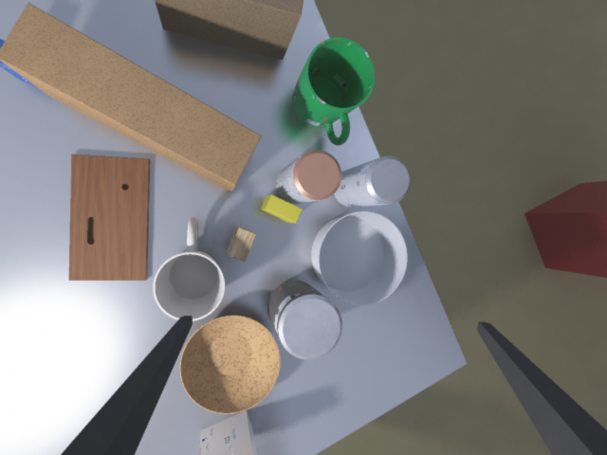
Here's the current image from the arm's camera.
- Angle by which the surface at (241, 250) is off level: 0°
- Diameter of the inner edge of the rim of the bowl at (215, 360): 12.0 cm
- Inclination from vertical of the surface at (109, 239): 90°
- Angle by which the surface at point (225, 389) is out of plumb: 48°
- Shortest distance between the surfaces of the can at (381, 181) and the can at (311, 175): 2.7 cm
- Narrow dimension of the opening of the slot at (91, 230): 0.8 cm
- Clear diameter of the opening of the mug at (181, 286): 7.2 cm
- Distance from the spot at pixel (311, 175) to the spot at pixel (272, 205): 7.4 cm
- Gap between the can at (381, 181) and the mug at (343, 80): 3.2 cm
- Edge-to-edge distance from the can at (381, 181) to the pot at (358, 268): 0.7 cm
